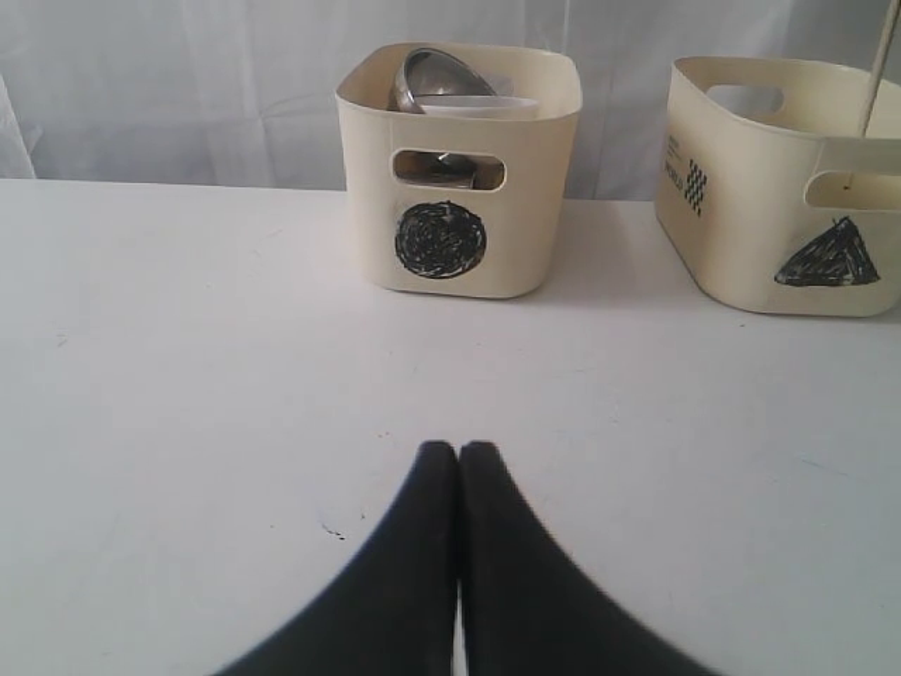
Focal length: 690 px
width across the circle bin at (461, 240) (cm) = 16
